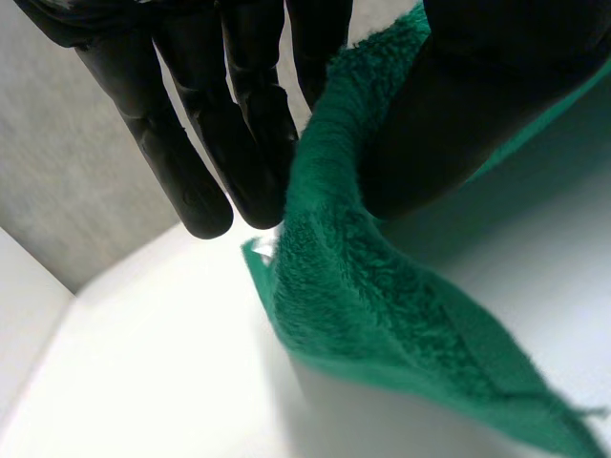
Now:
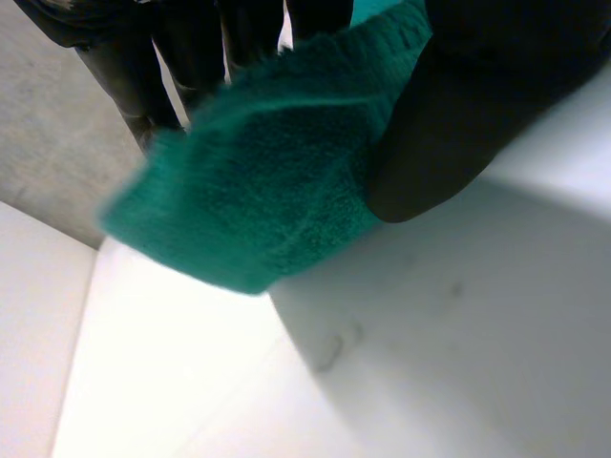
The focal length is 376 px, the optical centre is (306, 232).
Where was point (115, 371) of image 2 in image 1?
[49, 441]
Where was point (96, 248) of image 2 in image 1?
[74, 293]
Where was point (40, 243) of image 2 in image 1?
[26, 280]
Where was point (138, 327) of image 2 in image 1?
[86, 402]
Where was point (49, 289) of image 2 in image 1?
[18, 330]
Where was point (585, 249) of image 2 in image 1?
out of view
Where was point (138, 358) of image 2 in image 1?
[76, 436]
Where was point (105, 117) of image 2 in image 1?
[124, 185]
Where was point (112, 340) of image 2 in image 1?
[58, 404]
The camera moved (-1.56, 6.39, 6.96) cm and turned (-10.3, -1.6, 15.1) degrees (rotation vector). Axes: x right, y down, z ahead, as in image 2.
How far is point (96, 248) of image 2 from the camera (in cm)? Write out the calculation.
Same point in image 1: (74, 293)
Lens distortion: small
Corrected for the turn = (74, 293) rotated by (10.3, 1.6, -15.1) degrees = (108, 280)
Parallax in y = 280 - 248 = 32 px
Pixels from centre = 280 - 232 = 48 px
Depth = (focal length * move down - pixels from centre * move ahead) / parallax = (376 * 6.39 - 48 * 6.96) / 32 = (2402.64 - 334.08) / 32 = 2068.56 / 32 = 64.6 cm
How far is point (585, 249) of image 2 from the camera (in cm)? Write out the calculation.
Same point in image 1: out of view, so can't triangulate
Estimated depth ~ 10.8 cm
